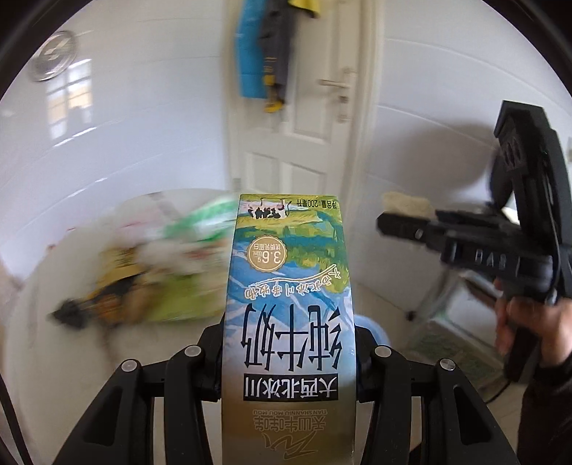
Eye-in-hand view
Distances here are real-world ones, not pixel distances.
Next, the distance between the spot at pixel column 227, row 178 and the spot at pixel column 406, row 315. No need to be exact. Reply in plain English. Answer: That's roughly 141 cm.
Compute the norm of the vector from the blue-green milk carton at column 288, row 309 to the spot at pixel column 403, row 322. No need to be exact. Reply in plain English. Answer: Roughly 110 cm in a straight line.
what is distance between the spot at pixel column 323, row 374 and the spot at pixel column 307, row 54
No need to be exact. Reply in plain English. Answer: ~107 cm
